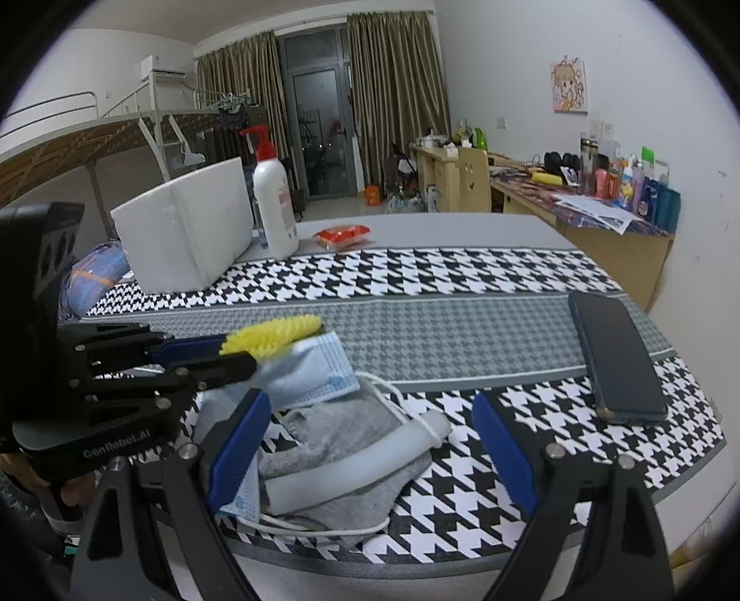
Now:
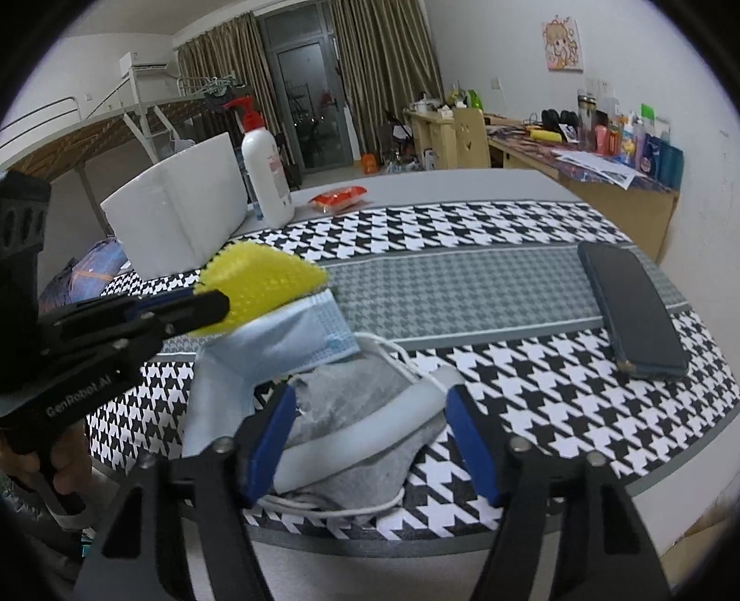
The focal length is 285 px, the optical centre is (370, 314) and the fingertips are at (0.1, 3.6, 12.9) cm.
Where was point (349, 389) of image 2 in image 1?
[344, 426]
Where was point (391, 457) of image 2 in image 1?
[380, 489]
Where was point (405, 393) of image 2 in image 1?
[395, 432]
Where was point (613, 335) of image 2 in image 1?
[594, 383]
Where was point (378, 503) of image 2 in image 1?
[363, 527]
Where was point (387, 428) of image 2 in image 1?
[378, 462]
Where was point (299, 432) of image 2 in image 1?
[295, 461]
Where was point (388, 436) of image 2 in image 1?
[378, 469]
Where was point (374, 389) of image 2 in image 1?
[368, 427]
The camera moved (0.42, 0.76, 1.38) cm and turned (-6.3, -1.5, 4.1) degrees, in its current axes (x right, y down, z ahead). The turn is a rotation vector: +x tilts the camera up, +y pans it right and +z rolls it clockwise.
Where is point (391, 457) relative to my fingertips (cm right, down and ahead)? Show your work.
Match in image 1: (380, 489)
Lens distortion: too large to triangulate
Depth ≈ 12.3 cm
Right of the camera ≈ 1.0 cm
Down from the camera ≈ 6.8 cm
From the fingertips = (right, down, depth) - fingertips = (1.0, 6.8, 12.3) - (0.1, 3.6, 12.9) = (0.9, 3.2, -0.6) cm
Is that point where the fingertips would close? no
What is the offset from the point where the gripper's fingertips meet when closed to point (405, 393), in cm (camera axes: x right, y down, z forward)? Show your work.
Match in image 1: (395, 432)
Lens distortion: small
Without the rotation = (395, 432) rotated by (6.3, 1.5, -4.1) degrees = (408, 395)
Shift in x = 408 - 405 = 3 px, too small to triangulate
Depth ≈ 14.2 cm
Right of the camera ≈ 1.8 cm
Down from the camera ≈ 4.1 cm
From the fingertips = (right, down, depth) - fingertips = (1.8, 4.1, 14.2) - (0.1, 3.6, 12.9) = (1.7, 0.5, 1.3) cm
Is that point where the fingertips would close? maybe
